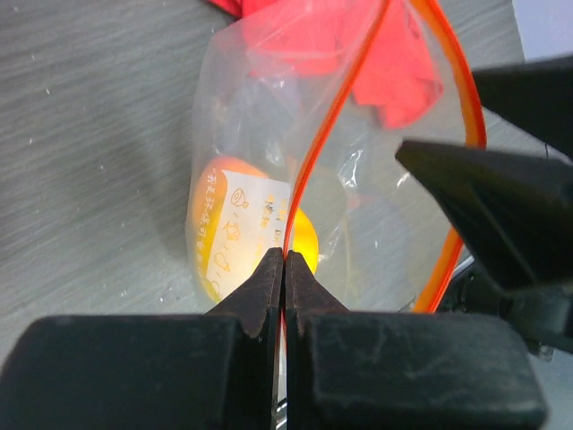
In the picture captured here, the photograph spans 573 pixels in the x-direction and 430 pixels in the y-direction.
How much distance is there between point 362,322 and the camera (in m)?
0.034

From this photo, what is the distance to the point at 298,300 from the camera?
0.293ft

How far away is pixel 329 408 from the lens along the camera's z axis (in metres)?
0.030

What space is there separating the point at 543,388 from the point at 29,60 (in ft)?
2.726

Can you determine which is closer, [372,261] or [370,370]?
[370,370]

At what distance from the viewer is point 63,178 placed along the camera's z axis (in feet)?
0.953

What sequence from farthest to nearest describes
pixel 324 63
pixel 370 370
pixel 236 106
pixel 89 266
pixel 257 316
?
pixel 324 63
pixel 236 106
pixel 89 266
pixel 257 316
pixel 370 370

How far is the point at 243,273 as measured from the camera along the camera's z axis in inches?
7.83

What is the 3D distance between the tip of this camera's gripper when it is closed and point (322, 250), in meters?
0.253

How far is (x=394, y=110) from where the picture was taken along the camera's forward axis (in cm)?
40.9

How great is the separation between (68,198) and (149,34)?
0.524ft

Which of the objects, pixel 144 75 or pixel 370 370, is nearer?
pixel 370 370

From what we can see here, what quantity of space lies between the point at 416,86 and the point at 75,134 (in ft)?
1.213

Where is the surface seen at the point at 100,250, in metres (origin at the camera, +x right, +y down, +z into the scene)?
(-0.163, 0.030, 0.306)

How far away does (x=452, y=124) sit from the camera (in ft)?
1.515

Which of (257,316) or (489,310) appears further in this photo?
(489,310)

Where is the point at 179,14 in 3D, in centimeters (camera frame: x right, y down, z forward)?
(-9.8, -18.4, 31.7)

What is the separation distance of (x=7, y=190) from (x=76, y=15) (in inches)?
6.01

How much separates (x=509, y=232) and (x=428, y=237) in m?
0.341

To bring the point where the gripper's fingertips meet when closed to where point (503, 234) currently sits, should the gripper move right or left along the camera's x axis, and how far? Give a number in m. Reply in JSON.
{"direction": "right", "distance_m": 0.088}

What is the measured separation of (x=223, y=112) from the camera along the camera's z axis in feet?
1.087

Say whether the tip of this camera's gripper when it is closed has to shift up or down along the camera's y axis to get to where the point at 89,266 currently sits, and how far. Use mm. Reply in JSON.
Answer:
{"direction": "down", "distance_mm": 27}

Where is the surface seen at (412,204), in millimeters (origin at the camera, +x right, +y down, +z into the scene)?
(160, -15, 446)

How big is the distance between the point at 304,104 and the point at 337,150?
64 millimetres

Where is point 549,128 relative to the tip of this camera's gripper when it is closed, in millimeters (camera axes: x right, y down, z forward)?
(127, -59, 15)

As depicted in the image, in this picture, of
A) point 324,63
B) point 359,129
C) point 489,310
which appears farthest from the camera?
point 489,310

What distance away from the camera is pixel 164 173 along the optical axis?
0.323 m
